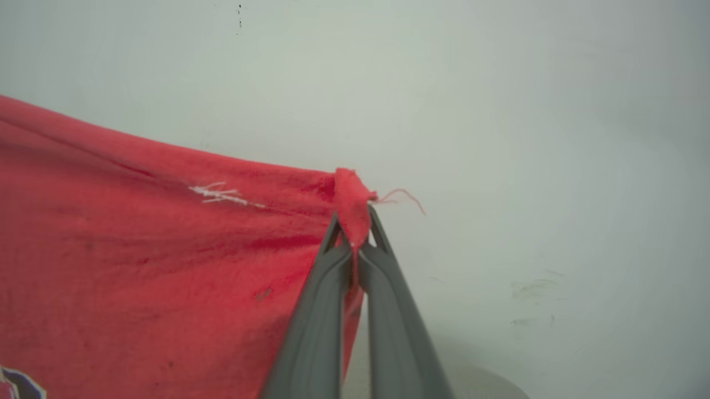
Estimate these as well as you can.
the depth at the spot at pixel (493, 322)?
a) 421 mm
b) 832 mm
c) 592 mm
c
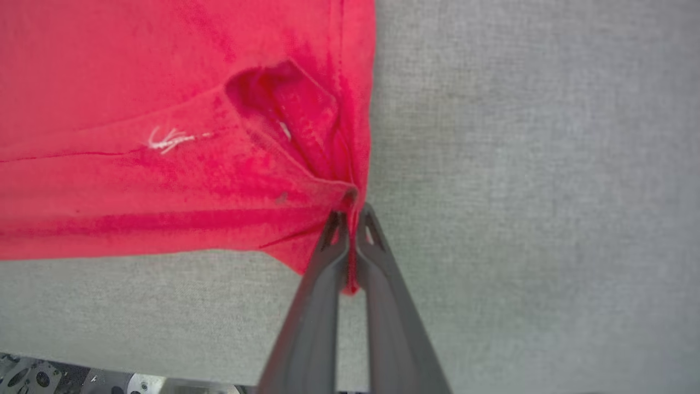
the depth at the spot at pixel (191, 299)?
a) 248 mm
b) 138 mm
b
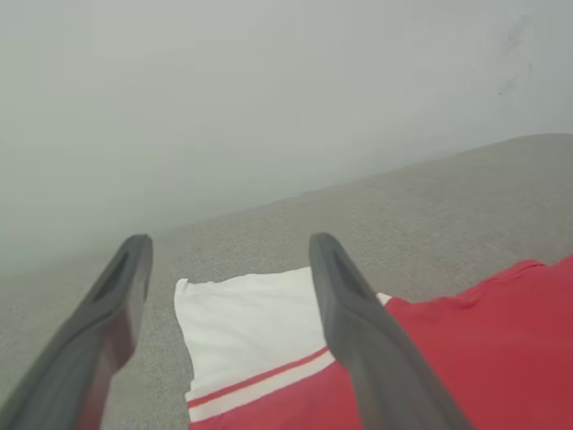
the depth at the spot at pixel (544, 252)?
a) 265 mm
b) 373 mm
b
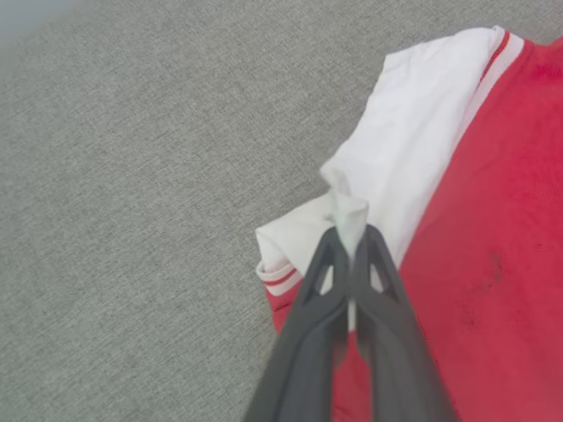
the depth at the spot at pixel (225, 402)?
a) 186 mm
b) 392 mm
a
